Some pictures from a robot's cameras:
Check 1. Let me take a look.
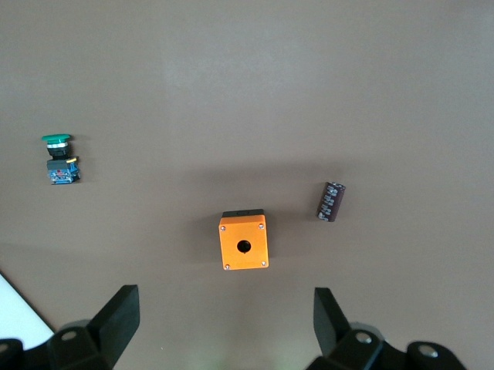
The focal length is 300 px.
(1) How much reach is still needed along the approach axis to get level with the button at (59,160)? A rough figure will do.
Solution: 317 mm
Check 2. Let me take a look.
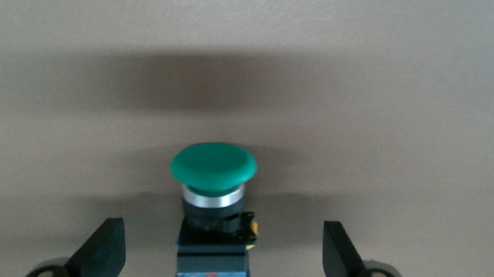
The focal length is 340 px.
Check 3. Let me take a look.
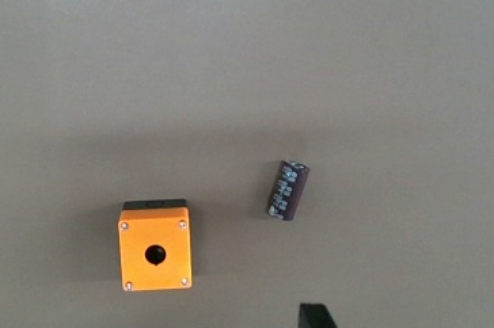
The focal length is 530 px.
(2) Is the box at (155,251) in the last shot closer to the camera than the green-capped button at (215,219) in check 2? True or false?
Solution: false
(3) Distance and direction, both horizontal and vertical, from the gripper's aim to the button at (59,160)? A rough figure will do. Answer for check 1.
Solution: left: 286 mm / up: 65 mm
